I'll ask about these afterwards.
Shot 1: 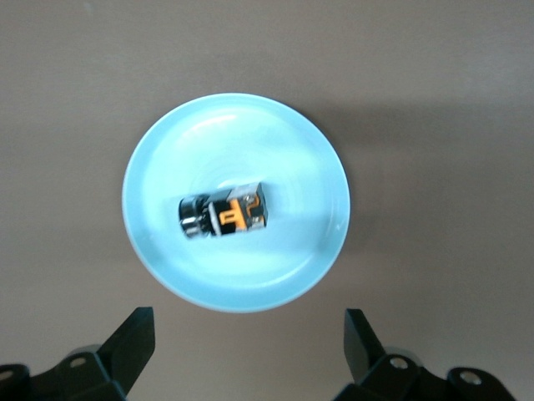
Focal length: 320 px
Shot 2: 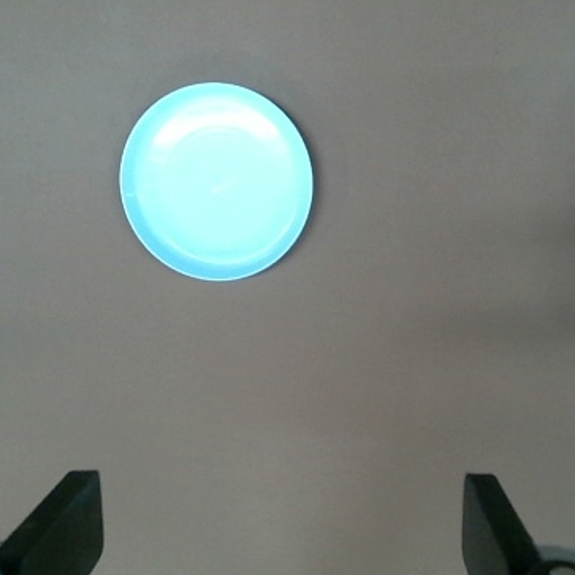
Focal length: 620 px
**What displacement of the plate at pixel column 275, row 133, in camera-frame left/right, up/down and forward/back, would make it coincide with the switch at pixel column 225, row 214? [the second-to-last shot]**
left by 4 cm, down by 6 cm, back by 1 cm

